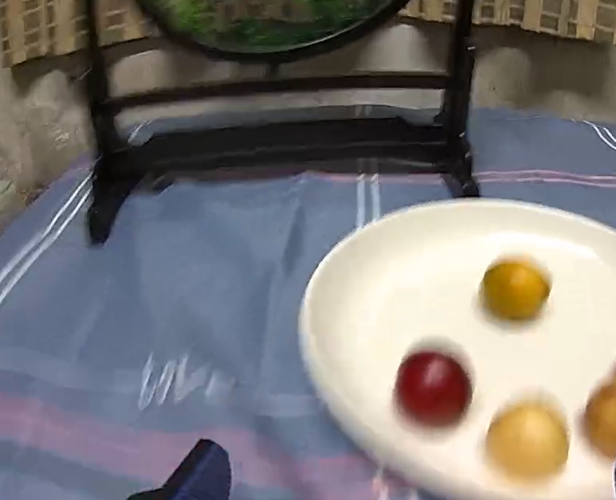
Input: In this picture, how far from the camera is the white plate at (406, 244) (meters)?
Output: The white plate at (406, 244) sits about 0.333 m away.
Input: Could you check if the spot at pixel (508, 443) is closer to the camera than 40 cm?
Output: yes
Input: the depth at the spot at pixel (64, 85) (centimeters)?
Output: Roughly 110.1 cm.
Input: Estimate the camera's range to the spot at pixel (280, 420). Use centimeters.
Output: Looks like 24.0 cm.
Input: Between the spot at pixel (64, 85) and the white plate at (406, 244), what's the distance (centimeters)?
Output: Close to 112.8 cm.
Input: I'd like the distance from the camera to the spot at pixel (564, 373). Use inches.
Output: Depth: 9.5 in.
